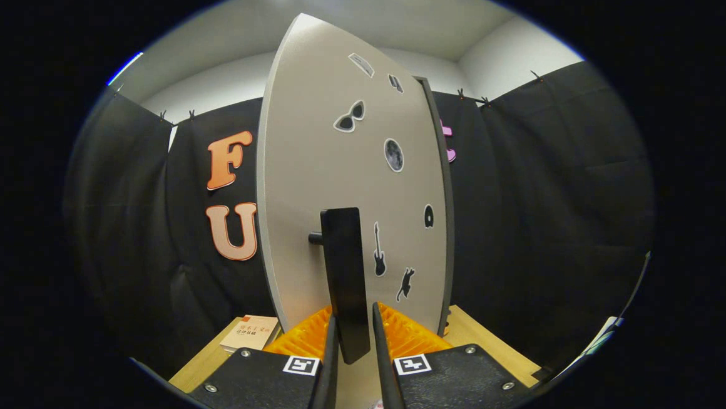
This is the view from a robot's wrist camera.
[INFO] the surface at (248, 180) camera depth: 78 cm
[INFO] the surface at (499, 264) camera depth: 92 cm
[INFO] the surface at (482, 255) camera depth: 92 cm
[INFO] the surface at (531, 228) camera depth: 75 cm
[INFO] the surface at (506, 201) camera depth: 91 cm
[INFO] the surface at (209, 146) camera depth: 77 cm
